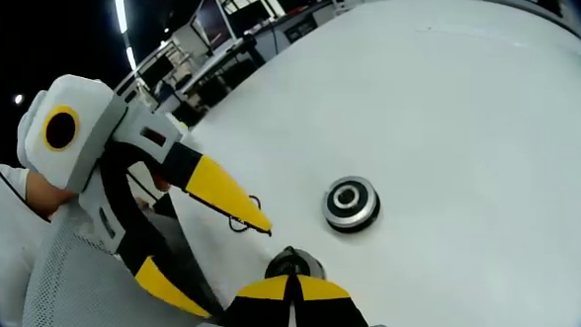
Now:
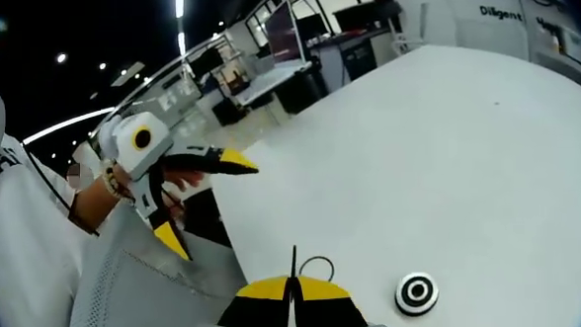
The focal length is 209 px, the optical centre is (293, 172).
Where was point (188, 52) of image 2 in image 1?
[139, 66]
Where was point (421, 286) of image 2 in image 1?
[351, 191]
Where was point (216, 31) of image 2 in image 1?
[163, 38]
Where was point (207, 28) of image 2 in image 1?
[154, 38]
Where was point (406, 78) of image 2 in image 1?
[337, 31]
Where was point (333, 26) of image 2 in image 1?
[276, 9]
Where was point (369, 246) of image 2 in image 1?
[294, 172]
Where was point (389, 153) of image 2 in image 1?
[314, 90]
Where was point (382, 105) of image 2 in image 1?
[311, 56]
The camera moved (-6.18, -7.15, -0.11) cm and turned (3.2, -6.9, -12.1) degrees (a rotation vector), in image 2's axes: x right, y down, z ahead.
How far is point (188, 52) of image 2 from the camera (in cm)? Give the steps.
Same point in image 1: (139, 66)
Lens distortion: too large to triangulate
Depth ≈ 418.6 cm
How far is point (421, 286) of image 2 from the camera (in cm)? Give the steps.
Same point in image 1: (351, 191)
Lens distortion: too large to triangulate
Depth ≈ 14.3 cm
